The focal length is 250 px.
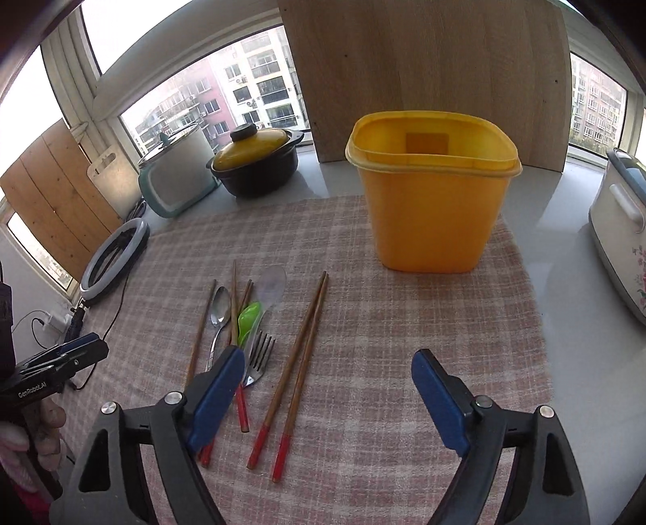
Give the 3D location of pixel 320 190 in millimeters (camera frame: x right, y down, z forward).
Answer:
(-7, -149, 391)

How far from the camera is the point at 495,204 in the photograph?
0.513 feet

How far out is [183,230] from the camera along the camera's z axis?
424 mm

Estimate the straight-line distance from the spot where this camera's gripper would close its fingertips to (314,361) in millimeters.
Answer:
105

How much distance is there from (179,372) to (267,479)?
0.536ft

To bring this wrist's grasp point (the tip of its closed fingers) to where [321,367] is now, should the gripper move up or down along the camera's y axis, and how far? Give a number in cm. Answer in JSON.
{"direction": "down", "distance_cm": 4.4}

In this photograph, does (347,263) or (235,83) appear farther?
(235,83)

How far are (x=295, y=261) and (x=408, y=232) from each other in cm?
14.9

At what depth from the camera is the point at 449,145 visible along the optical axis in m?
0.214

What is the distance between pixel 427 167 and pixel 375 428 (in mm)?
202

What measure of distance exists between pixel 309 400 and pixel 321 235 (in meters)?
0.205

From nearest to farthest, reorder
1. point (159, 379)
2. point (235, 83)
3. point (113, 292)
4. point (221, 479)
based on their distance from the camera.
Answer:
point (221, 479) < point (159, 379) < point (113, 292) < point (235, 83)

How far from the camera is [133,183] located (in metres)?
0.581

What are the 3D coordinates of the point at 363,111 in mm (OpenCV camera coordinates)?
(68, -296, 358)

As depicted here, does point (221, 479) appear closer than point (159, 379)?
Yes

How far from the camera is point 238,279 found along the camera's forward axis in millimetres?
310

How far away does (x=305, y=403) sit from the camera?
0.204 m

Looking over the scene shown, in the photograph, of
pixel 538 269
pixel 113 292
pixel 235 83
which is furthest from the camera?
pixel 235 83

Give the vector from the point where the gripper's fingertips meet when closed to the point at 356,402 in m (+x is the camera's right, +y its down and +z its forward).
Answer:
(0.026, 0.068, 0.066)

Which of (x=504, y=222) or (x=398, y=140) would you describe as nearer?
(x=398, y=140)

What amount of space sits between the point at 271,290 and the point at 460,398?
9.62 inches

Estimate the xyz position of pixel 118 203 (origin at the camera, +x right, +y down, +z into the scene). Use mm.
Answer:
(-636, -238, 539)

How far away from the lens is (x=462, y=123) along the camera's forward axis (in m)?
0.188

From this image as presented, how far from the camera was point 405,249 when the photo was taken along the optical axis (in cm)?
22.8

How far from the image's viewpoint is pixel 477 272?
0.239 meters

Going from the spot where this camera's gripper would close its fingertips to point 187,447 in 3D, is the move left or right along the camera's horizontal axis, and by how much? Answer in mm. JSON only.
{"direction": "left", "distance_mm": 41}

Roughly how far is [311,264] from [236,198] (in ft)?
0.834
